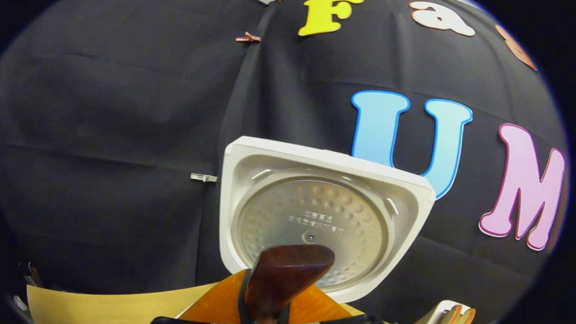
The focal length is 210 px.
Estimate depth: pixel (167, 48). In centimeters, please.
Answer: That's 67.8 cm.
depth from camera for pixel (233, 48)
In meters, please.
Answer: Looks like 0.788 m.
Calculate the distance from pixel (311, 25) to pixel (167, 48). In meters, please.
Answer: I'd say 0.640 m.
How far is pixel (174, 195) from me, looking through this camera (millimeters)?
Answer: I'd say 877 mm.
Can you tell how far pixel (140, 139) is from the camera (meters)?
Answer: Estimated at 0.706 m.
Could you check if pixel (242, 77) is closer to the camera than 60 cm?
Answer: No
